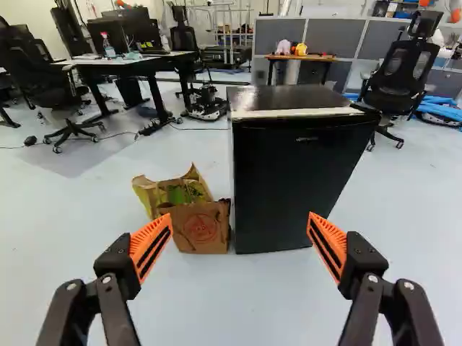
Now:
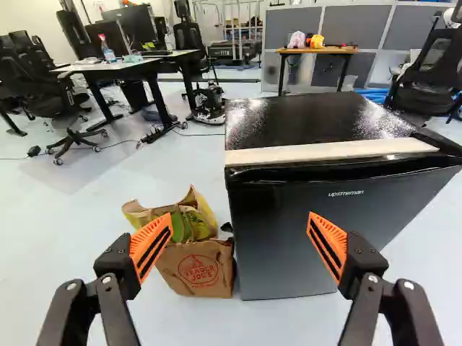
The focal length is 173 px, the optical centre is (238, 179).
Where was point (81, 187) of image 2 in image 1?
[82, 172]
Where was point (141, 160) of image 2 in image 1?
[140, 149]
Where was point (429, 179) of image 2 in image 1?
[359, 131]
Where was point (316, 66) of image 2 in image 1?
[300, 72]
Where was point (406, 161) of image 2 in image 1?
[342, 117]
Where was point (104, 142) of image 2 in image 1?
[101, 133]
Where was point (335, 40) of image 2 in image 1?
[317, 49]
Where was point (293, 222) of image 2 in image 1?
[275, 163]
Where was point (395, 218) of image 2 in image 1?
[343, 164]
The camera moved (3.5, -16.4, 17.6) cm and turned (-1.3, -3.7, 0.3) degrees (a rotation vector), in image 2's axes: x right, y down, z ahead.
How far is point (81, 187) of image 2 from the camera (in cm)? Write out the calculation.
Same point in image 1: (82, 172)
Lens distortion: small
With the camera's turn undone = (82, 172) rotated by (1.3, 3.7, -0.3) degrees = (101, 169)
Disparity in x = 101 - 81 = 20 px
Pixels from centre = 101 - 238 = -137 px
Depth = (focal length · move right - pixels from centre · move ahead) / disparity = (173 · 3.5 - (-137) · 17.6) / 20 = (605.5 - (-2411.2)) / 20 = 3016.7 / 20 = 150.8 cm
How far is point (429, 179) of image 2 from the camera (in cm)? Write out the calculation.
Same point in image 1: (359, 131)
Lens distortion: too large to triangulate
Depth ≈ 32.8 cm
